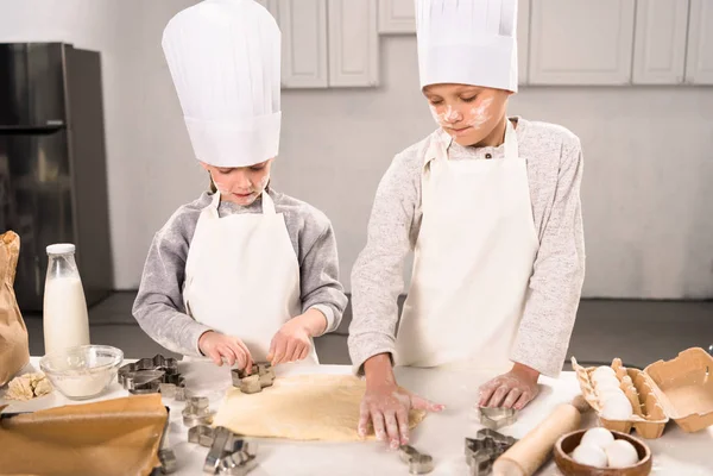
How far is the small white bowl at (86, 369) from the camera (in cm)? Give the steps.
Edges: (47, 376), (123, 354)
True span across the view ≈ 12.6 cm
Span in pixels = √((123 - 47)² + (376 - 354)²) = 79 px
Focal length ≈ 720 px
Depth = focal length × true span / span in pixels = 720 × 12.6 / 79 = 114.8 cm
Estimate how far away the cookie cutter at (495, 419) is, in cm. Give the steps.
Edges: (478, 415), (516, 417)
True span across the view ≈ 5.4 cm
Span in pixels = √((516 - 478)² + (417 - 415)²) = 38 px
Depth = focal length × true span / span in pixels = 720 × 5.4 / 38 = 102.3 cm
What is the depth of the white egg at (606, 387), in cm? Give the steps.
Edges: (594, 387), (620, 384)
True span across the view ≈ 3.7 cm
Span in pixels = √((620 - 594)² + (387 - 384)²) = 26 px
Depth = focal length × true span / span in pixels = 720 × 3.7 / 26 = 102.5 cm
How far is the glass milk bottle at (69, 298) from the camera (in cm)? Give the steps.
Edges: (59, 243), (68, 351)
True span across the view ≈ 18.1 cm
Span in pixels = √((68 - 59)² + (351 - 243)²) = 108 px
Depth = focal length × true span / span in pixels = 720 × 18.1 / 108 = 120.7 cm
